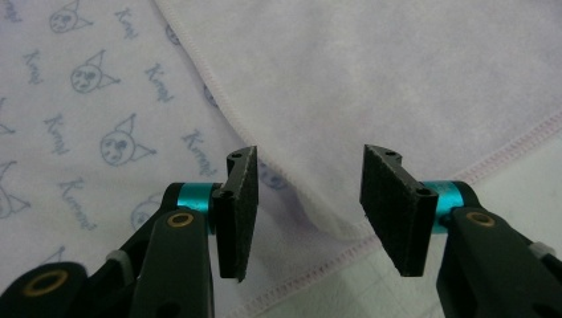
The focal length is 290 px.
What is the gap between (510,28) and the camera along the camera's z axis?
15.7 centimetres

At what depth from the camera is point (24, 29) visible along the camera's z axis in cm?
18.2

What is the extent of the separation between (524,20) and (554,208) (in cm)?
10.6

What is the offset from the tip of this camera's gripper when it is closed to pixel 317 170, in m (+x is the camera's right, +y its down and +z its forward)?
(0.008, -0.001, 0.022)

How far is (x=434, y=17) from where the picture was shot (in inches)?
6.41

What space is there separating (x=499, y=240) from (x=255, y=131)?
106 mm

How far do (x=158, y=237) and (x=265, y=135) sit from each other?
8.7 cm

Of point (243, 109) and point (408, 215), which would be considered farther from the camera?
point (243, 109)

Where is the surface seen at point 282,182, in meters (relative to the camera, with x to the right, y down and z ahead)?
(0.001, 0.011, 0.133)

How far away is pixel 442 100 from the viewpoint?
144mm

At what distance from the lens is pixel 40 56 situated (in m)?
0.173

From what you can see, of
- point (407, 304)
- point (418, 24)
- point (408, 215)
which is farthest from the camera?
point (418, 24)

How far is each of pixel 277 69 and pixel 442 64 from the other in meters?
0.087

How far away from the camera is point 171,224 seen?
0.067 meters

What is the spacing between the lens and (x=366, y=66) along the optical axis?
6.06 inches

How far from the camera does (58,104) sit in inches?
6.28

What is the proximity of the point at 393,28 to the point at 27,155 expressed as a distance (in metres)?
0.209

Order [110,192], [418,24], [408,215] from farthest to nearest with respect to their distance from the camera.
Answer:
[418,24] > [110,192] > [408,215]

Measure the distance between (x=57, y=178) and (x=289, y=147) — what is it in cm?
11.7

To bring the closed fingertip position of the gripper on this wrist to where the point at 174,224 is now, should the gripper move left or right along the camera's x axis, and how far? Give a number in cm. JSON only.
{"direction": "left", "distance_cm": 3.4}

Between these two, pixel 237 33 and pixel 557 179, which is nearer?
pixel 557 179

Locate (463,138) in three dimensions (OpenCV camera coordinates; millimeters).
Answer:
(87, -10, 136)

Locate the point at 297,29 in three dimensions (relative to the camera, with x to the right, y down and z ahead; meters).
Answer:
(0.010, -0.074, 0.166)

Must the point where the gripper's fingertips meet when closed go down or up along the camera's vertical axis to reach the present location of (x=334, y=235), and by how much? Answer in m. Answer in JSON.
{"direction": "down", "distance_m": 0.026}

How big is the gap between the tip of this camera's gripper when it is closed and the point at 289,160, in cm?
2.5

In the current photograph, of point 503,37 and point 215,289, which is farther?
point 503,37

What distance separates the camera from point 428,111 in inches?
5.60
